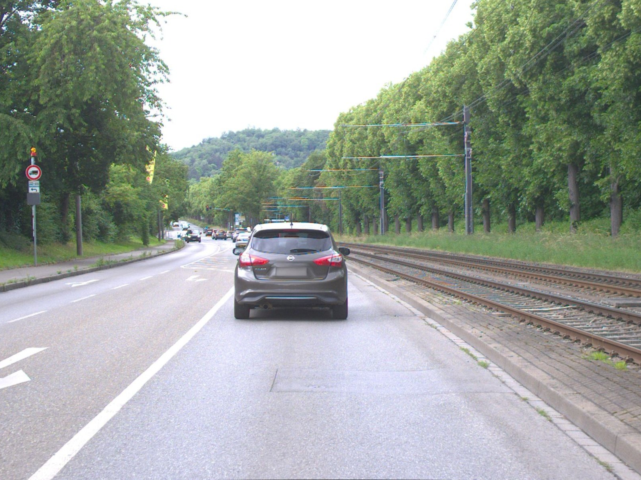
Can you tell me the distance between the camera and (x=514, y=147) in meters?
76.2

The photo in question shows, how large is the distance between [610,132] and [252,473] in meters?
50.7

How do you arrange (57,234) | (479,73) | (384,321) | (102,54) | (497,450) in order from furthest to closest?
1. (479,73)
2. (57,234)
3. (102,54)
4. (384,321)
5. (497,450)

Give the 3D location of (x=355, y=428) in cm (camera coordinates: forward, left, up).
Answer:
(1010, -25, -138)

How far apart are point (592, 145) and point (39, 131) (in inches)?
943

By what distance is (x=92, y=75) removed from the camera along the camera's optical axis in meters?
56.0

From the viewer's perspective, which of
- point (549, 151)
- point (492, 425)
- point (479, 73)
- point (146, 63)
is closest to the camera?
point (492, 425)

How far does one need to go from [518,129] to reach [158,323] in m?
54.2

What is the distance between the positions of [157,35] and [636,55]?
24430mm

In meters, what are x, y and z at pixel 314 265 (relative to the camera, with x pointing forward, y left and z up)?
(20.37, 0.08, -0.38)

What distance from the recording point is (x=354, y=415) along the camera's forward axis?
1079cm

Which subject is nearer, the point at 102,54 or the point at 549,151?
the point at 102,54

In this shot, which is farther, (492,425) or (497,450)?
(492,425)

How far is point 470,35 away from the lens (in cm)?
7991

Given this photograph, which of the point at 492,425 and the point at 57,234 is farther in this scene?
the point at 57,234

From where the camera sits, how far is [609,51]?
49.2 meters

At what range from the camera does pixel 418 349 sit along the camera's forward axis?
16340 millimetres

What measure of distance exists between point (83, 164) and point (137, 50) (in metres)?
8.81

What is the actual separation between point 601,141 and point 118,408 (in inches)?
1800

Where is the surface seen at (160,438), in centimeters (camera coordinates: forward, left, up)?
(958, 111, -138)

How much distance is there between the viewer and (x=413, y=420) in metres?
10.6

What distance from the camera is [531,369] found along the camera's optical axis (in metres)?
13.2

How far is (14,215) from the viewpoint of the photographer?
201 ft
